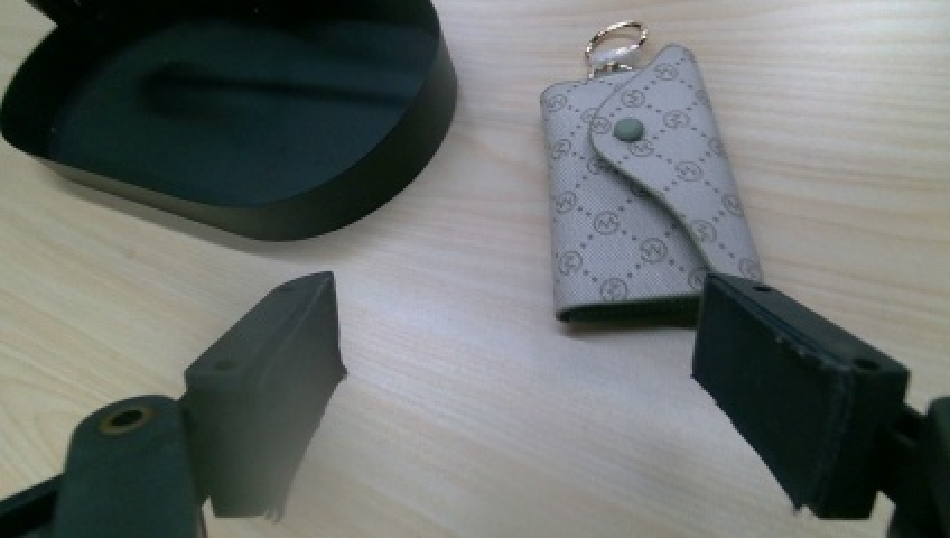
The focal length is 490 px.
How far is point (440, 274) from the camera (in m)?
0.198
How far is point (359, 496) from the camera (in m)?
0.166
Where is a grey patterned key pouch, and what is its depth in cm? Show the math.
Position in the image: (648, 227)
Endpoints: (552, 188), (730, 175)
Size in the image = sqrt((730 - 552)^2 + (188 - 175)^2) = 178 px
True size ≈ 6.0 cm
Depth = focal length * true size / size in the image = 490 * 6.0 / 178 = 16.5 cm
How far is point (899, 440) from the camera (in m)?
0.062
